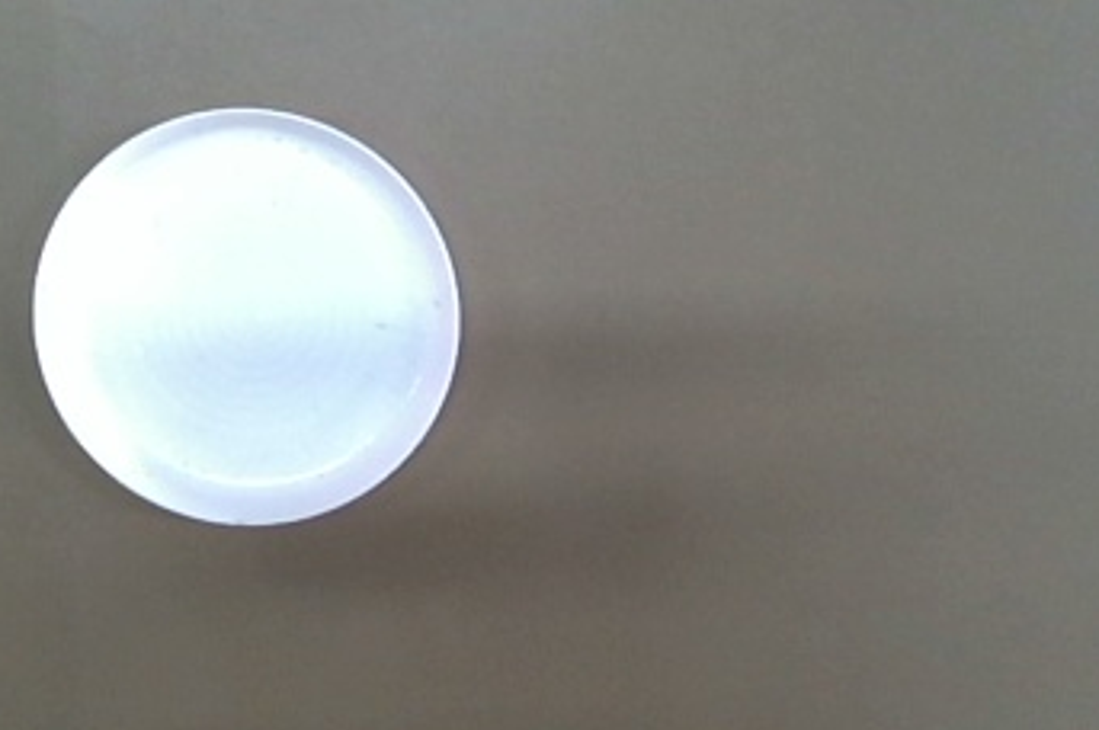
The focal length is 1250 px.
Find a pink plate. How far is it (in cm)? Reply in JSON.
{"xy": [245, 321], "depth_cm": 55.8}
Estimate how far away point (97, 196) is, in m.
0.535
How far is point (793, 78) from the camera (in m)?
0.547
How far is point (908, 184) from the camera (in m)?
0.558
